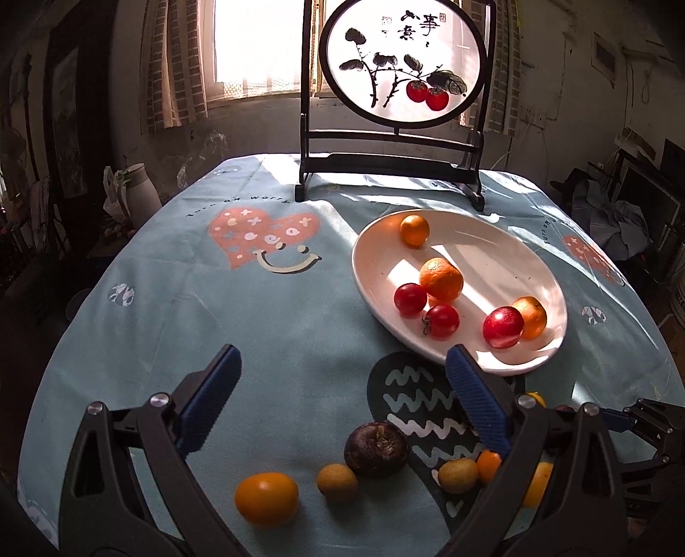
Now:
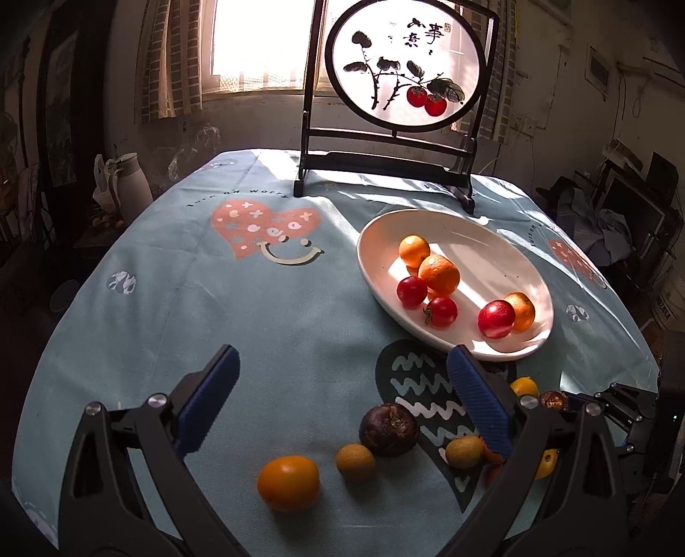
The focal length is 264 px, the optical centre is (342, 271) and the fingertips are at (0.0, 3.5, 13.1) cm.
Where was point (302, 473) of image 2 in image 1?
[279, 491]
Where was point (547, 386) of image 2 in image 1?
[558, 399]
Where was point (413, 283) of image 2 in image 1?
[411, 290]
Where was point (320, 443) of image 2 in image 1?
[304, 460]
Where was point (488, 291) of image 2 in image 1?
[496, 295]
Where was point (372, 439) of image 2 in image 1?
[354, 461]
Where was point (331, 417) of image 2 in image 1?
[317, 434]
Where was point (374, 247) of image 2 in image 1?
[372, 252]
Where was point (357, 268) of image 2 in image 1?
[353, 274]
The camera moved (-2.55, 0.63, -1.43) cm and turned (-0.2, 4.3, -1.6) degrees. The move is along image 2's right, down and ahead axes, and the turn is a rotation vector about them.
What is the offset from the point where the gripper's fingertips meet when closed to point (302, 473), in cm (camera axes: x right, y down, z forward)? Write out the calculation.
Same point in image 1: (279, 491)
Lens distortion: too large to triangulate
Depth by eye ≈ 11.7 cm
Right of the camera ≈ -2.3 cm
Down from the camera ≈ 11.6 cm
From the fingertips = (right, down, depth) - fingertips = (-2.3, 11.6, 11.7) - (0.0, 3.5, 13.1) = (-2.3, 8.1, -1.4) cm
Between the fingers? no
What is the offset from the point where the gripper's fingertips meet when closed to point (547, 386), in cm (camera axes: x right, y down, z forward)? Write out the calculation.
Same point in image 1: (558, 399)
Lens distortion: too large to triangulate
Depth by eye ≈ 19.5 cm
Right of the camera ≈ 21.7 cm
Down from the camera ≈ 12.1 cm
From the fingertips = (right, down, depth) - fingertips = (21.7, 12.1, 19.5) - (0.0, 3.5, 13.1) = (21.7, 8.6, 6.4) cm
Between the fingers? no
